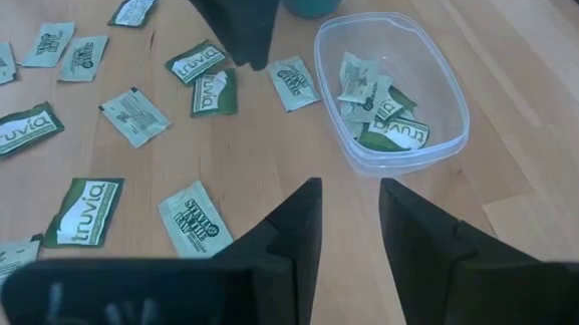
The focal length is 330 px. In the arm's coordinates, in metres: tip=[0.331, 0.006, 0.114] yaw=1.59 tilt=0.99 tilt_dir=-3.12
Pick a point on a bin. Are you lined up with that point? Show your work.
Bin: at (441, 74)
Spot straight below the gripper: (338, 284)
Error right in the image: about 0.087 m
Error up in the image: about 0.152 m
Image right, in the arm's axes = (cos(yaw), sin(yaw)) = (cos(1.59), sin(1.59)) = (-0.019, 1.000)
Image up, in the arm's axes = (-sin(yaw), cos(yaw)) = (-1.000, -0.019)
Move = error right * image right + error up * image up = 0.087 * (-0.019, 1.000) + 0.152 * (-1.000, -0.019) = (-0.154, 0.084) m
New position = tip + move = (0.331, 0.006) + (-0.154, 0.084) = (0.177, 0.090) m
Length of the move = sqrt((-0.154)^2 + 0.084^2) = 0.175 m
Lined up (within 0.02 m)? 0.175 >= 0.02, so no
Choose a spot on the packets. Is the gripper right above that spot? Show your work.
Packets: at (196, 219)
Spot straight below the gripper: (338, 284)
Error right in the image: about -0.099 m
Error up in the image: about 0.042 m
Image right, in the arm's axes = (cos(yaw), sin(yaw)) = (cos(1.59), sin(1.59)) = (-0.019, 1.000)
Image up, in the arm's axes = (-sin(yaw), cos(yaw)) = (-1.000, -0.019)
Move = error right * image right + error up * image up = -0.099 * (-0.019, 1.000) + 0.042 * (-1.000, -0.019) = (-0.040, -0.100) m
New position = tip + move = (0.331, 0.006) + (-0.040, -0.100) = (0.291, -0.094) m
Length of the move = sqrt((-0.040)^2 + (-0.100)^2) = 0.108 m
Lined up (within 0.02 m)? 0.108 >= 0.02, so no
